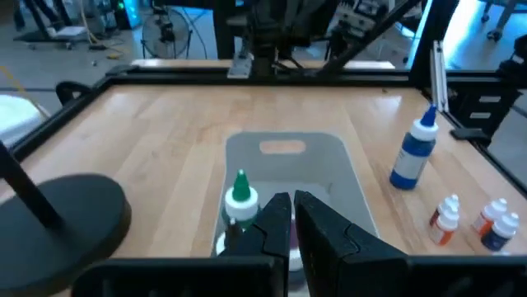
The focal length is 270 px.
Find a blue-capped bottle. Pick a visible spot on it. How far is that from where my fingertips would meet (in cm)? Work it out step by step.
Where the fingertips would meet: at (290, 198), depth ~ 11.0 cm
Blue-capped bottle: at (420, 139), depth ~ 30.8 cm
Ahead = object depth - fingertip depth = 30.8 - 11.0 = 19.8 cm
Right of the fingertips ~ 17.0 cm
Down from the fingertips ~ -3.4 cm
Total distance = sqrt(ahead**2 + right**2 + down**2) = sqrt(19.8**2 + 17.0**2 + (-3.4)**2) = 26.3 cm
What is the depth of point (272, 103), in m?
0.55
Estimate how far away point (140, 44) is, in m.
3.48
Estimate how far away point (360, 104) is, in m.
0.54
